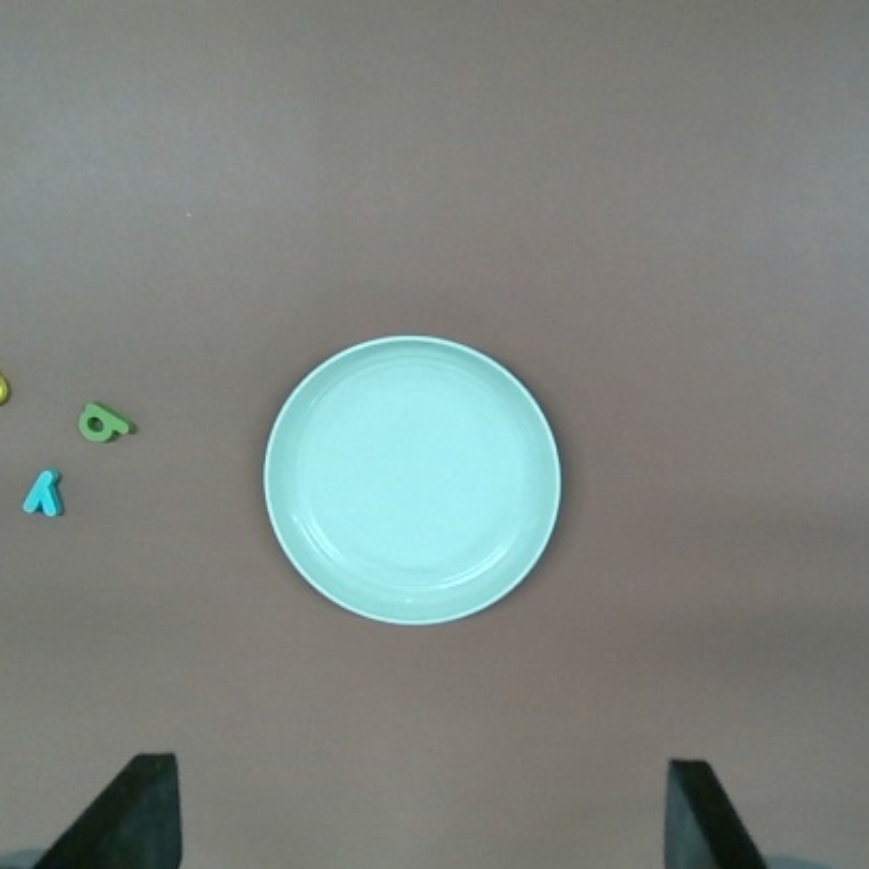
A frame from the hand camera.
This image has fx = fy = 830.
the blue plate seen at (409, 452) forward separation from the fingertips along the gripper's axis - 414 mm.
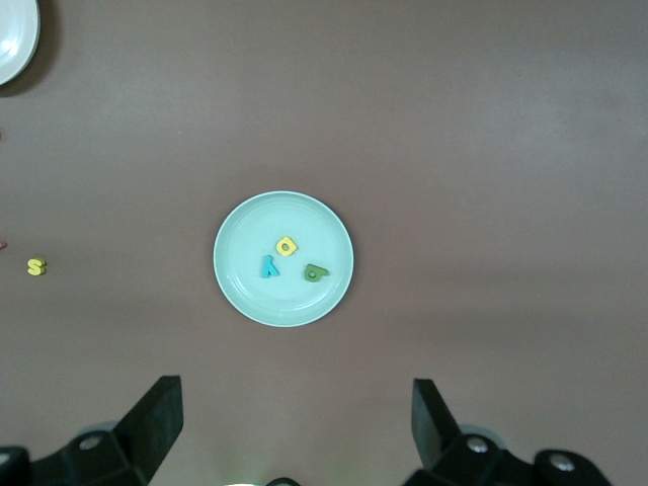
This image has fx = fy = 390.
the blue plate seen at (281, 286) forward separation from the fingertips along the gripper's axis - 418 mm.
